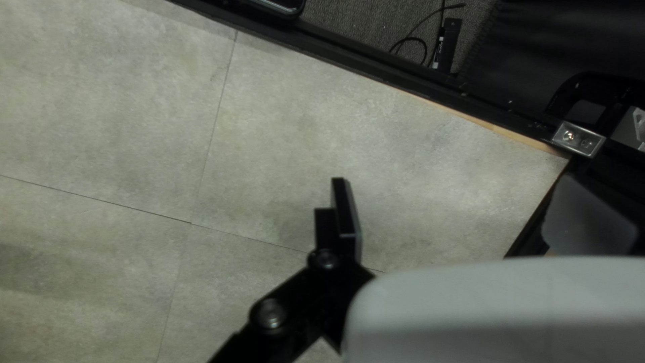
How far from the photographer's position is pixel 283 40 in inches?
10.26

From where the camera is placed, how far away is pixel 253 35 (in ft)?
0.849

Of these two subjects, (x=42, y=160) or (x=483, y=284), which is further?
(x=42, y=160)

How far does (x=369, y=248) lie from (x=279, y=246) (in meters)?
0.085

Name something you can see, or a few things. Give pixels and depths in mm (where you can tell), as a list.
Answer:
- cable (410, 38)
- dark rail (362, 64): 272 mm

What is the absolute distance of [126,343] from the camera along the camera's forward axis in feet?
1.236

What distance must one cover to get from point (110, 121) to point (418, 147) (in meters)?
0.246

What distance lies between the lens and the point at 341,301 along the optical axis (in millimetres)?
95

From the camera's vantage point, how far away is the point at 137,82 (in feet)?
0.875

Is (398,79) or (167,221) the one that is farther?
(167,221)

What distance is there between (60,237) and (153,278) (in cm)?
8.6

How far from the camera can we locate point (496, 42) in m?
0.948

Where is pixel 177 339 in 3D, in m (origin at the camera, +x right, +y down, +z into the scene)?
(-0.150, 0.164, 0.380)

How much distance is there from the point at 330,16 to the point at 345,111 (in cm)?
87.9

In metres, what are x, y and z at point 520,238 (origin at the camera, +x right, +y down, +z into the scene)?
(0.193, 0.053, 0.349)

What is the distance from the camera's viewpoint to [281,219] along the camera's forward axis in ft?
1.068

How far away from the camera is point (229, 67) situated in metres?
0.267
